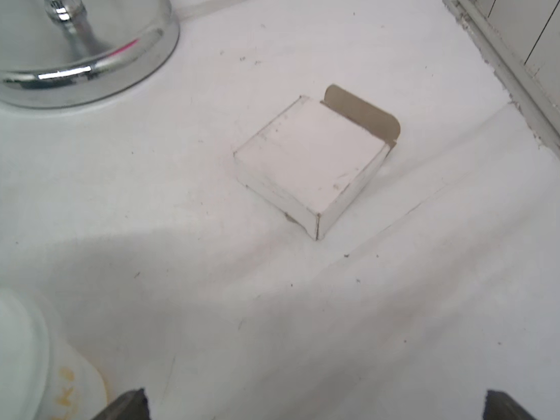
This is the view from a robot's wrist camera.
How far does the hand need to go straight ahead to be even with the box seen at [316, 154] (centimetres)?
Still 12.3 cm.
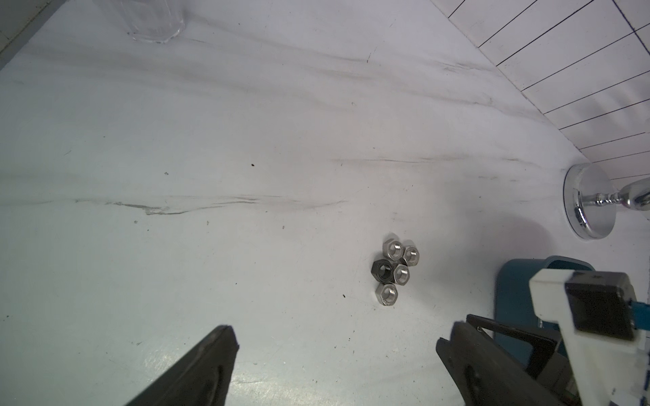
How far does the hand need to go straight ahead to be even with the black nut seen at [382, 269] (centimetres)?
Still 15.7 cm.
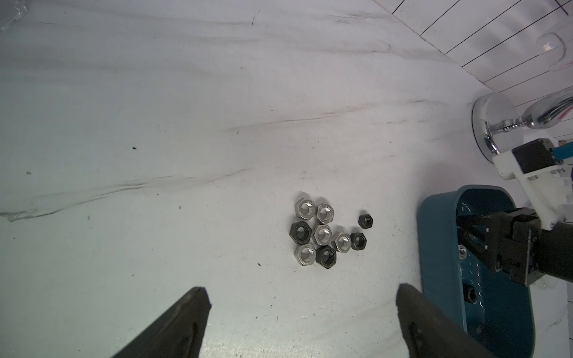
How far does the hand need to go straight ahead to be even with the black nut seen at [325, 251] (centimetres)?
Still 12.1 cm.
